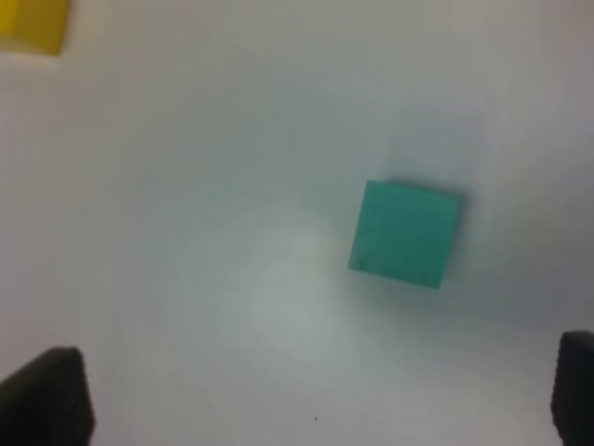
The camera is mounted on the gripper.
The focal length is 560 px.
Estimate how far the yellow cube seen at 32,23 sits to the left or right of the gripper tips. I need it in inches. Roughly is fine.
6 inches to the left
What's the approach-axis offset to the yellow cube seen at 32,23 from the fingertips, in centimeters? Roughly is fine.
24 centimeters
